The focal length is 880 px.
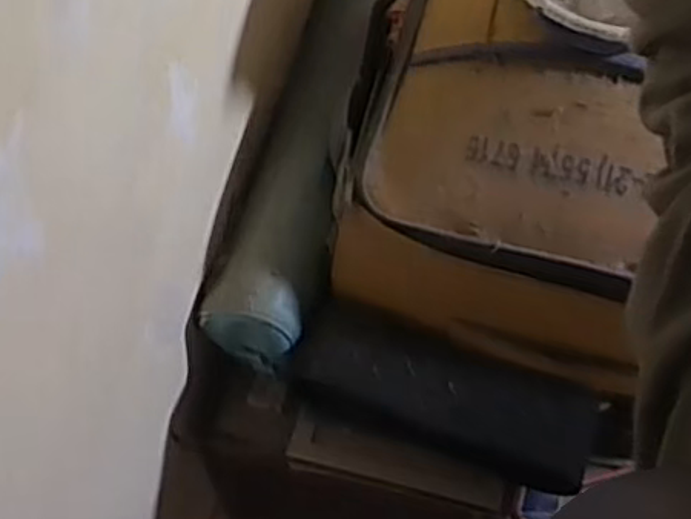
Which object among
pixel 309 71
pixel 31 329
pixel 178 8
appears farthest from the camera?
pixel 309 71

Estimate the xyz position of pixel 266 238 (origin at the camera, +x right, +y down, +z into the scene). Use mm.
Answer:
(-67, -17, 755)

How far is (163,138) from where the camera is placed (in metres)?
0.597

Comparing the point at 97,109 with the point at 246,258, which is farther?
the point at 246,258

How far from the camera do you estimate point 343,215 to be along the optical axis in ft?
2.500

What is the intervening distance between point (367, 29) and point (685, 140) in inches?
24.81

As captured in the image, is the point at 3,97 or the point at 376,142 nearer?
the point at 3,97

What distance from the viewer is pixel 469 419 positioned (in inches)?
29.61

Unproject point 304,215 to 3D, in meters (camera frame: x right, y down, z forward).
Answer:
(-0.035, -0.037, 0.756)

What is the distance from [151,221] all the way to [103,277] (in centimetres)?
6.5

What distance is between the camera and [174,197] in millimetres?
645

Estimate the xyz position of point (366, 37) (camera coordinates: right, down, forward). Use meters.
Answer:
(0.020, -0.207, 0.842)

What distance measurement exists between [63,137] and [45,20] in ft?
0.218

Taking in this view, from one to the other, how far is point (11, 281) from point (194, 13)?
0.236 metres

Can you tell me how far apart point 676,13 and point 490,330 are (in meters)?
0.513

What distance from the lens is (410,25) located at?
779mm

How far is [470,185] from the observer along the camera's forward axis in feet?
2.318

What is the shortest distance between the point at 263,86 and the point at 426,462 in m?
0.368

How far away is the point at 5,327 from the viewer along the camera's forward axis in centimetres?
45.3

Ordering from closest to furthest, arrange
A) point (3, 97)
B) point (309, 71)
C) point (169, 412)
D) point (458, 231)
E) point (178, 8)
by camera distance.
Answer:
point (3, 97), point (178, 8), point (458, 231), point (169, 412), point (309, 71)

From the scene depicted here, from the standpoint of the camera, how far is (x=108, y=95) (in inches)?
19.85

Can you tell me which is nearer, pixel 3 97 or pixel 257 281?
pixel 3 97

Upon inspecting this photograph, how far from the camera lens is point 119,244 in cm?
57.0
